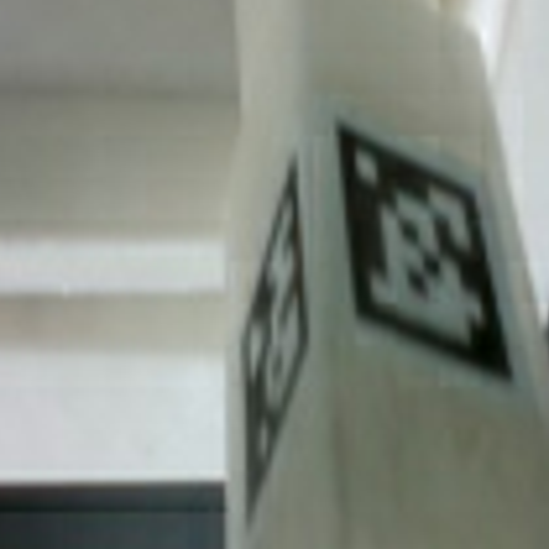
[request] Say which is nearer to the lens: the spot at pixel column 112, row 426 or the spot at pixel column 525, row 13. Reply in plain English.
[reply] Looks like the spot at pixel column 525, row 13.
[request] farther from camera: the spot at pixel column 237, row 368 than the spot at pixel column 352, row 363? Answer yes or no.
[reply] Yes
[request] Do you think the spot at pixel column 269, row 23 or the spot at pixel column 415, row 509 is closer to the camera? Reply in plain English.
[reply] The spot at pixel column 415, row 509 is the nearer one.
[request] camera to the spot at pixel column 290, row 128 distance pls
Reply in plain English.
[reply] Around 10.5 centimeters.
